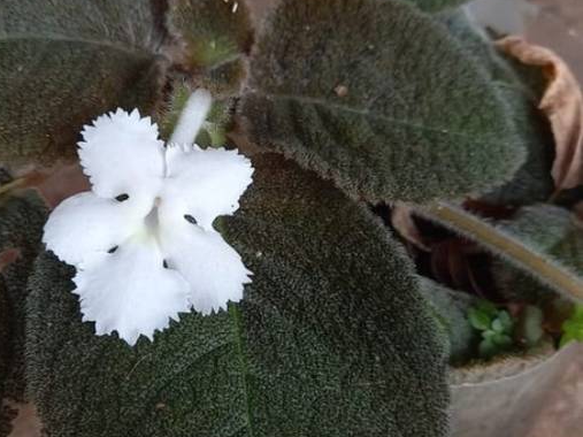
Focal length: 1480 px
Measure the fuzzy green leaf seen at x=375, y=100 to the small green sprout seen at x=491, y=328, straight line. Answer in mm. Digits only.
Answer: 48
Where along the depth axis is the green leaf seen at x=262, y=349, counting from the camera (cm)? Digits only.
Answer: 22.9
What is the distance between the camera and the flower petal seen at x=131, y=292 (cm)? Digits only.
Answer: 21.6
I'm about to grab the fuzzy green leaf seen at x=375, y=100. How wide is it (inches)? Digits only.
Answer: 1.2
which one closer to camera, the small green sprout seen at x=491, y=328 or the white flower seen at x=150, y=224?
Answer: white flower
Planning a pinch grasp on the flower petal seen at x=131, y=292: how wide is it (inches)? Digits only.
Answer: 0.7
